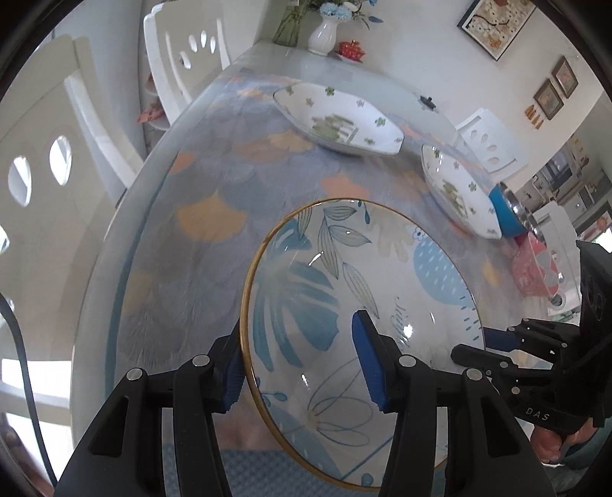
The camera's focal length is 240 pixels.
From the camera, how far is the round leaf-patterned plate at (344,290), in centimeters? The depth is 15.7 centimeters.
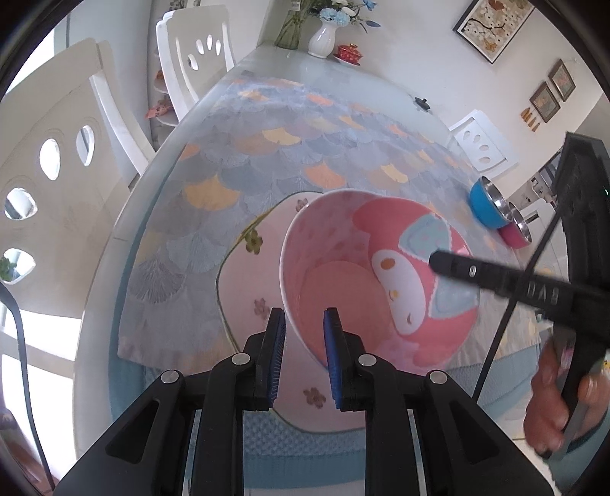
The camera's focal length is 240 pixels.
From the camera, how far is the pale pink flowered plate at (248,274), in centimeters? The depth is 15.3 centimeters.
